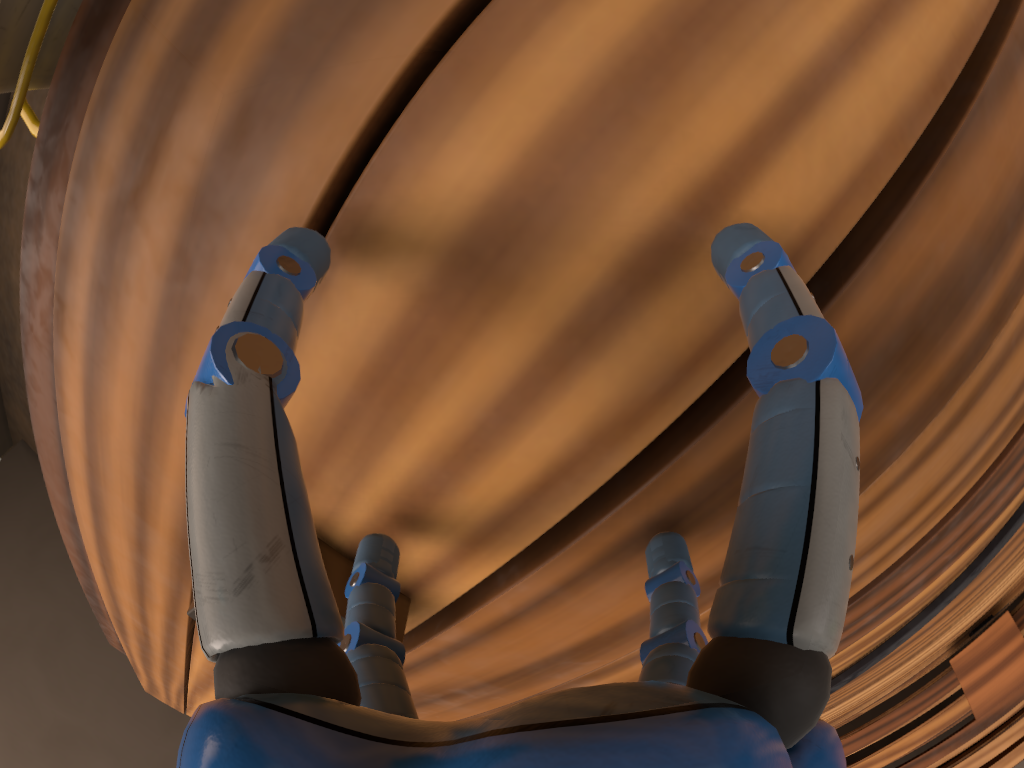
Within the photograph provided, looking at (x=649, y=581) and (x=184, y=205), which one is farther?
(x=649, y=581)

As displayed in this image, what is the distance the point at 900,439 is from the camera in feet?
0.505

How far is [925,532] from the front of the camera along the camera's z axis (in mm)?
206

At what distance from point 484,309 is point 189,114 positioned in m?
0.126

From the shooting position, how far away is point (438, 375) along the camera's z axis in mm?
147

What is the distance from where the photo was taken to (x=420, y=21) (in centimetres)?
8.6

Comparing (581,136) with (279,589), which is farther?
(581,136)

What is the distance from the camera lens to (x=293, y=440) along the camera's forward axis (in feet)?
0.195

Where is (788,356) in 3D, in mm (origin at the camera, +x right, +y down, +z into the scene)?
(45, -4, 59)

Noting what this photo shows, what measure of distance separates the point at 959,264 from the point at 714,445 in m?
0.148

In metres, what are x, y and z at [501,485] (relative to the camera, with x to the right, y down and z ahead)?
(-0.004, 0.041, 0.171)

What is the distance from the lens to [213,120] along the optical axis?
9.6 cm

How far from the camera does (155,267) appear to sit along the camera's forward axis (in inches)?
4.71

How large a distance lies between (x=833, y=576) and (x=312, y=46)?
0.162 m

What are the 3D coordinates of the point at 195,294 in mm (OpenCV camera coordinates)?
(-117, -33, 126)

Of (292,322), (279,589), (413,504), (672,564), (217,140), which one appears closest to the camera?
(279,589)

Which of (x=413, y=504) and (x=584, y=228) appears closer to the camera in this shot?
(x=584, y=228)

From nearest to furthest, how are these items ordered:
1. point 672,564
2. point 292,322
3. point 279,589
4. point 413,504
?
1. point 279,589
2. point 292,322
3. point 672,564
4. point 413,504

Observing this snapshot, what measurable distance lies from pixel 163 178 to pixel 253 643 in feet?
0.509

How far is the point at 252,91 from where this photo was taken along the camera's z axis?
93 millimetres

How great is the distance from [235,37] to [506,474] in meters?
0.189

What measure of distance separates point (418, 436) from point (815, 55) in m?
0.201

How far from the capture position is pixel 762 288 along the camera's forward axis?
0.075 metres
